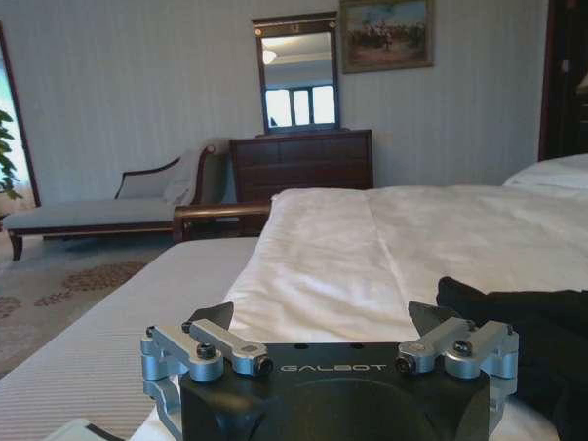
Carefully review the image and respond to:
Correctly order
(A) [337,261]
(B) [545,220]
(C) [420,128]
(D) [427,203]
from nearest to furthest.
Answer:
(A) [337,261] → (B) [545,220] → (D) [427,203] → (C) [420,128]

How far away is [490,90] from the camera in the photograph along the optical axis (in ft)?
11.011

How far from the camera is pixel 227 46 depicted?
11.234ft

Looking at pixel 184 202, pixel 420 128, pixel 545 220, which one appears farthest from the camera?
pixel 420 128

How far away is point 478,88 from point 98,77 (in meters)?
3.434

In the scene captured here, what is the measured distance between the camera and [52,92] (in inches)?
142.33

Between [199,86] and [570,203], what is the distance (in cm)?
316.5

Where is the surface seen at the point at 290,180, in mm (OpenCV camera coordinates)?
(-30, -324, 3175)

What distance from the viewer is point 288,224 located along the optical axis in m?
1.159

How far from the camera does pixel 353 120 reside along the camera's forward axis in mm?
3494

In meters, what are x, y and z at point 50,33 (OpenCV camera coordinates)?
(-2.206, -1.691, 3.503)

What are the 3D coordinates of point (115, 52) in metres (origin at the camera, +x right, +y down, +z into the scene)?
(-1.615, -1.525, 3.497)

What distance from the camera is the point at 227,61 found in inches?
135.91

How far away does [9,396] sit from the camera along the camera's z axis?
2.366ft

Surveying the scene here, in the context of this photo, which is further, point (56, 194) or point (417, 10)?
point (56, 194)

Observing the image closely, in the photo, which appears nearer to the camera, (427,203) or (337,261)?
(337,261)

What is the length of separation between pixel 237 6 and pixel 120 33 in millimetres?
1087

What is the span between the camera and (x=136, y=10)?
3.409 meters

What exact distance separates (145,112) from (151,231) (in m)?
1.244

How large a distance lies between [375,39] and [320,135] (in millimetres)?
1055

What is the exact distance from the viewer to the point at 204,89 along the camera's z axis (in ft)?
11.531

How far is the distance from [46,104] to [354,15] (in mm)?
2955

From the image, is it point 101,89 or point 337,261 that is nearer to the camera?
point 337,261
